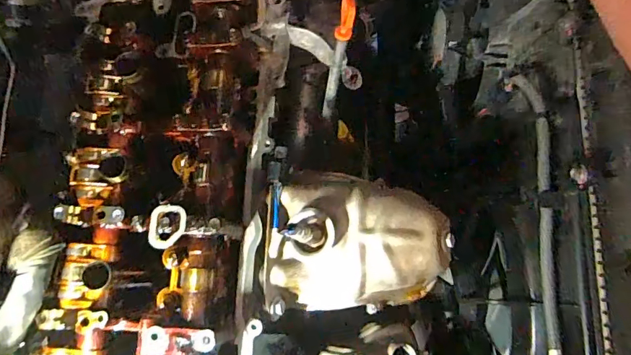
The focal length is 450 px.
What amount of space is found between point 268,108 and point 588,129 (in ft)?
0.977

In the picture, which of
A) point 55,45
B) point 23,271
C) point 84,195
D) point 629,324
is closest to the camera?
point 629,324

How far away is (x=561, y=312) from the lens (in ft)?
1.287

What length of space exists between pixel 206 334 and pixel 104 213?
5.78 inches

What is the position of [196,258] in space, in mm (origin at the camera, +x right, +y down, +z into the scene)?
(-104, 71, 391)

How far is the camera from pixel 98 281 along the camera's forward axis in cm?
36.6

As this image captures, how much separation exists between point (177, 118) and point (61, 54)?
202 millimetres

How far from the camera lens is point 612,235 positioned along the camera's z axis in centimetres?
36.7

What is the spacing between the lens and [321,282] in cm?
43.2

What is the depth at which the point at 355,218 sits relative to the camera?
1.385ft

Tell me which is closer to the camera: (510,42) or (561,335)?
(561,335)

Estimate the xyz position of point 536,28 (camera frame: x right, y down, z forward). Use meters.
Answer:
(0.233, -0.157, 0.473)

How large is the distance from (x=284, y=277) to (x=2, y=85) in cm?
35.9

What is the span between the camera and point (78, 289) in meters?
0.413

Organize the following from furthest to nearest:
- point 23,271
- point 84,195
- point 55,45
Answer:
point 55,45 → point 84,195 → point 23,271

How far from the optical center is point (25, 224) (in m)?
0.394

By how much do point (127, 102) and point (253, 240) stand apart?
190 mm

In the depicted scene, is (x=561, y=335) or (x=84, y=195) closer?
(x=561, y=335)

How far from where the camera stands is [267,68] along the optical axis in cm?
46.2

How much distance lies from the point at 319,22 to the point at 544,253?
0.351 meters

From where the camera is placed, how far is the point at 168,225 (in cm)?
38.8

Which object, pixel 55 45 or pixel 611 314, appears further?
pixel 55 45

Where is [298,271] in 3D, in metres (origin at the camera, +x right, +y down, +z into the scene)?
(-0.016, 0.089, 0.426)
